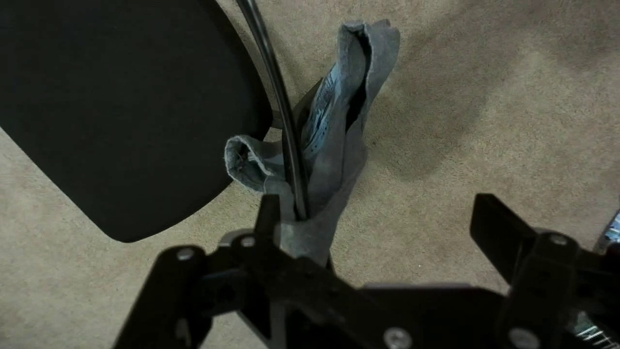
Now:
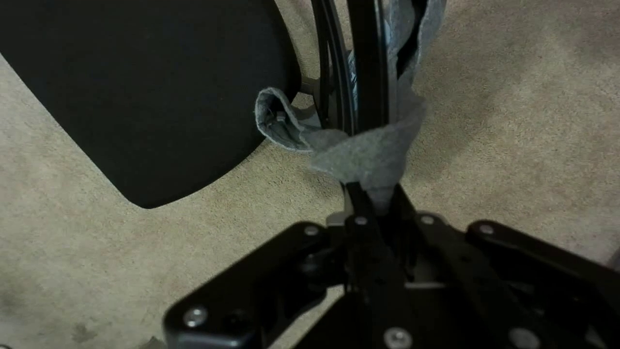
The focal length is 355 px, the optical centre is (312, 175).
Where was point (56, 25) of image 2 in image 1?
[32, 74]
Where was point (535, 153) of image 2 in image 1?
[504, 169]
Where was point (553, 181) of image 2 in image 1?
[523, 194]
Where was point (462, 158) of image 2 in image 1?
[436, 175]
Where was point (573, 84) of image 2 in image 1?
[534, 104]
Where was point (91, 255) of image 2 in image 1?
[74, 284]
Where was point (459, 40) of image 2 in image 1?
[426, 66]
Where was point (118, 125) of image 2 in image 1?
[96, 165]
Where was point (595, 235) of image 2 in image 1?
hidden
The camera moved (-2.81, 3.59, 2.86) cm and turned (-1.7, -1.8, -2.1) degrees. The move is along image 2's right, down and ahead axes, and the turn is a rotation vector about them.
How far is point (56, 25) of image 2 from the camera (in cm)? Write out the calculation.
In image 1: (32, 74)
Lens distortion: small
Corrected for the turn = (32, 74) rotated by (1.7, 1.8, 2.1) degrees = (51, 55)
Parallax in y = 55 − 25 = 30 px
Pixels from centre = 55 − 175 = -120 px
Depth = (focal length × move down − pixels from centre × move ahead) / parallax = (355 × 3.59 − (-120) × 2.86) / 30 = (1274.45 − (-343.2)) / 30 = 1617.65 / 30 = 53.9 cm
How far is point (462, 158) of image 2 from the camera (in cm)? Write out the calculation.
In image 1: (436, 175)
Lens distortion: small
Corrected for the turn = (436, 175) rotated by (1.7, 1.8, 2.1) degrees = (449, 169)
Parallax in x = 449 − 462 = -13 px
Pixels from centre = 449 − 312 = 137 px
Depth = (focal length × move right − pixels from centre × move ahead) / parallax = (355 × (-2.81) − 137 × 2.86) / (-13) = (-997.55 − 391.82) / (-13) = -1389.37 / (-13) = 106.9 cm
